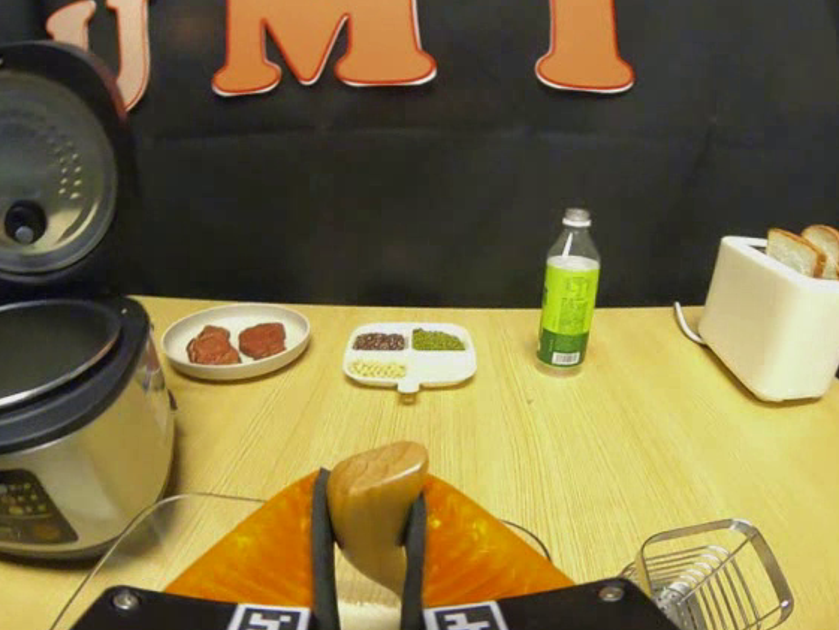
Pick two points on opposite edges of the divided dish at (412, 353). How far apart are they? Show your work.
True size ≈ 16.2 cm
Edge pixels: (343, 358), (476, 358)
Size in the image = 476 - 343 = 133 px
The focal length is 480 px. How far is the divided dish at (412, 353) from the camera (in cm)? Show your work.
Depth = focal length · true size / size in the image = 480 · 16.2 / 133 = 58.5 cm
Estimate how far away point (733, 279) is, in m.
0.448
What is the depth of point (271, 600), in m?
0.071
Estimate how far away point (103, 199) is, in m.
0.355
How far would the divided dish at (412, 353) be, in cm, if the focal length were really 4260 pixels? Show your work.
Depth = focal length · true size / size in the image = 4260 · 16.2 / 133 = 518.9 cm
